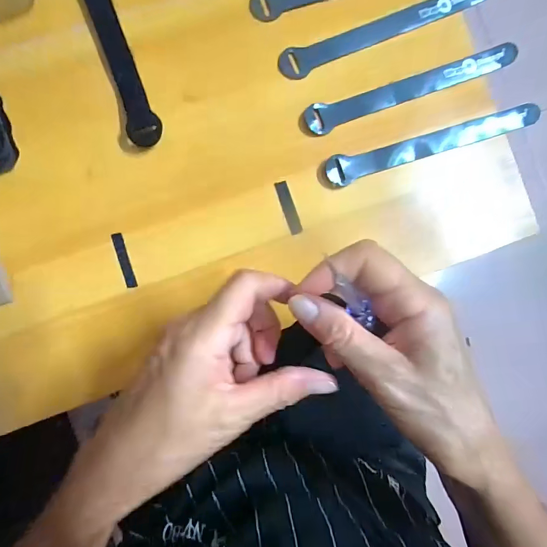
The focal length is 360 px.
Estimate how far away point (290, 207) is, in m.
0.315
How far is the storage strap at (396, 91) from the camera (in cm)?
32.2
